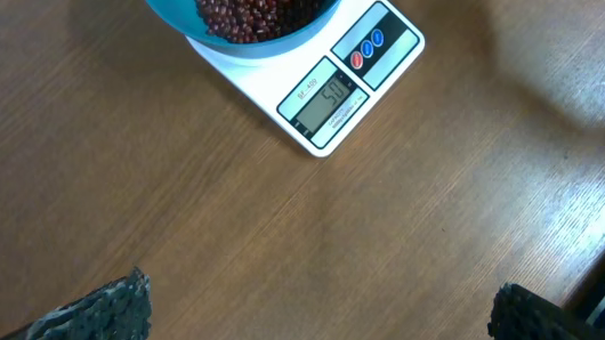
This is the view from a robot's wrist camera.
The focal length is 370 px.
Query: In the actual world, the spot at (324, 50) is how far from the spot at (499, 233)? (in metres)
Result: 0.231 m
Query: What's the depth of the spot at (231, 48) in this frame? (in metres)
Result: 0.260 m
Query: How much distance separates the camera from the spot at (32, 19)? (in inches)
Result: 14.9 in
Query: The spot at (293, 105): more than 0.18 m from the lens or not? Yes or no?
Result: yes
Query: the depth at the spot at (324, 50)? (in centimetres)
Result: 33.4 cm
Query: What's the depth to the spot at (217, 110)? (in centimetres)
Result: 35.7 cm
